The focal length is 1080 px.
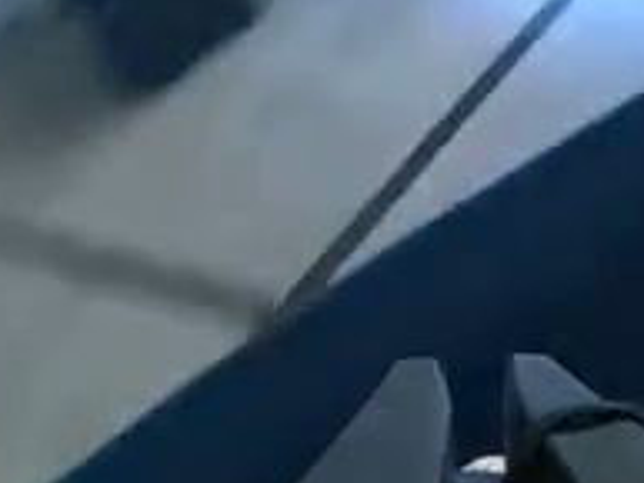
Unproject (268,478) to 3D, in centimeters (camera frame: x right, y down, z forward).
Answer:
(-1.5, 6.8, 31.5)

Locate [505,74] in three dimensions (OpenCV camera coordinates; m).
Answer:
(0.479, -0.432, 2.771)

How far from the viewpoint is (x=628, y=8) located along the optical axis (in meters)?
2.776

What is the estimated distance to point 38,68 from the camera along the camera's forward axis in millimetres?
3577

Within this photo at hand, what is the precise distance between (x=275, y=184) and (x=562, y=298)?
2.475 metres

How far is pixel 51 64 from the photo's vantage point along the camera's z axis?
3.610 meters

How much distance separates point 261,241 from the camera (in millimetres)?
2600

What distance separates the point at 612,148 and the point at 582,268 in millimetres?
39

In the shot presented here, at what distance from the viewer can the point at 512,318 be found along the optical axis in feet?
1.085

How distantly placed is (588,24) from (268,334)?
266.5cm

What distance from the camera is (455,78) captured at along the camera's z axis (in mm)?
2856

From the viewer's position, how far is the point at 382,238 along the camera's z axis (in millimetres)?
2439

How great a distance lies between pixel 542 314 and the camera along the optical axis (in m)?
0.334

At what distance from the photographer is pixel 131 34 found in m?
3.432

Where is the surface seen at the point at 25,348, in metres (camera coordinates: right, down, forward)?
(-0.705, 0.255, 2.638)
